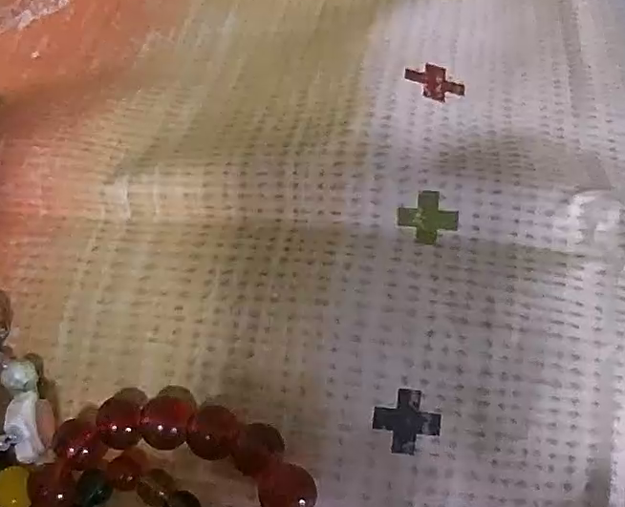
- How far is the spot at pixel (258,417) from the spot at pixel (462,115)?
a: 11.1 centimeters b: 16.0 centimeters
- a
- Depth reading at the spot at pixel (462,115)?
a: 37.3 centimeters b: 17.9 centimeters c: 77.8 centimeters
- b
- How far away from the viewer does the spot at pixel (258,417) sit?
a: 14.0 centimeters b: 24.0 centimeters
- a
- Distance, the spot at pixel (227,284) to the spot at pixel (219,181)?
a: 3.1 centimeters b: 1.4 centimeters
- a
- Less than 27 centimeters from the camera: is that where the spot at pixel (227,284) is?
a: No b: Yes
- b
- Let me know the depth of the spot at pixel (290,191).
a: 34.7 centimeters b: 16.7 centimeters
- b
